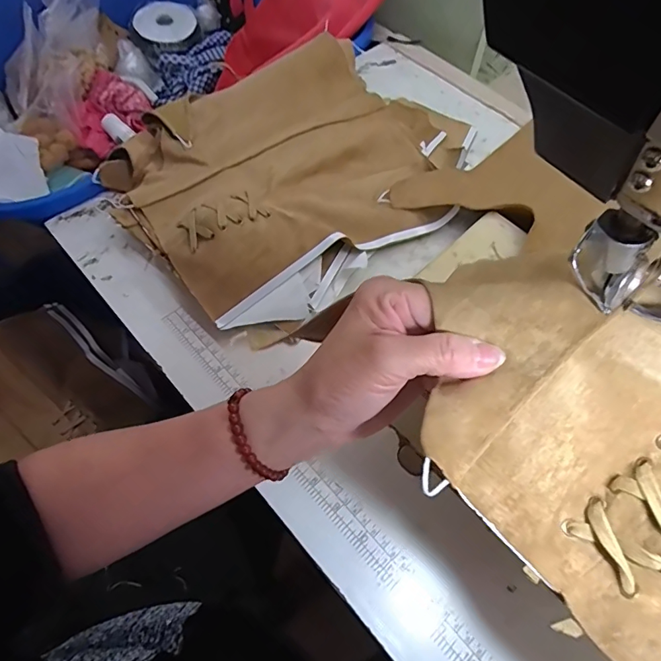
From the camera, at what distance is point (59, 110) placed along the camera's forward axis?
66.7cm

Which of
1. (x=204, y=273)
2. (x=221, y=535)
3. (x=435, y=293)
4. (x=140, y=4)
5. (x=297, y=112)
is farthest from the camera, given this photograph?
(x=140, y=4)

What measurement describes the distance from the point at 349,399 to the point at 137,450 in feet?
0.443

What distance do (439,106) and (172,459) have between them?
0.517 metres

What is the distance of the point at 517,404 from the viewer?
21.9 centimetres

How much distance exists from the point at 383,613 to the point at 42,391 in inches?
21.54

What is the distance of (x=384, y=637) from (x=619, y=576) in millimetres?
179

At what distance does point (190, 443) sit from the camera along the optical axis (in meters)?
0.268

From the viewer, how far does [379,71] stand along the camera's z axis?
2.025 feet

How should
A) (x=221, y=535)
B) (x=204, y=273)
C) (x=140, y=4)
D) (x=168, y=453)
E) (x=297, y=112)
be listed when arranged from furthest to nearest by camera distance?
(x=140, y=4)
(x=297, y=112)
(x=221, y=535)
(x=204, y=273)
(x=168, y=453)

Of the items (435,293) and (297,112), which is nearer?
(435,293)

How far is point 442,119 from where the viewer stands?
21.73 inches

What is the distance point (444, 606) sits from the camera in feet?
1.088

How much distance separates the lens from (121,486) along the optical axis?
269 millimetres

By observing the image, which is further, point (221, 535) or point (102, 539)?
point (221, 535)

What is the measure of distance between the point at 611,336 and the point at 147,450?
0.829 feet

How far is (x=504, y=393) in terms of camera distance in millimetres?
220

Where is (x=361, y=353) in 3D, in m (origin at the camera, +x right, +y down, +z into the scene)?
(0.015, 0.011, 0.225)

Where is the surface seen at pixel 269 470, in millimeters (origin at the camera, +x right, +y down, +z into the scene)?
(-35, 81, 271)

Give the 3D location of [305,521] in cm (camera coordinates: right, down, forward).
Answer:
(-1.9, 14.2, 35.0)

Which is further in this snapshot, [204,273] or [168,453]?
[204,273]

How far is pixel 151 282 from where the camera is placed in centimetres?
44.9

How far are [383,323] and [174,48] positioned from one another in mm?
792
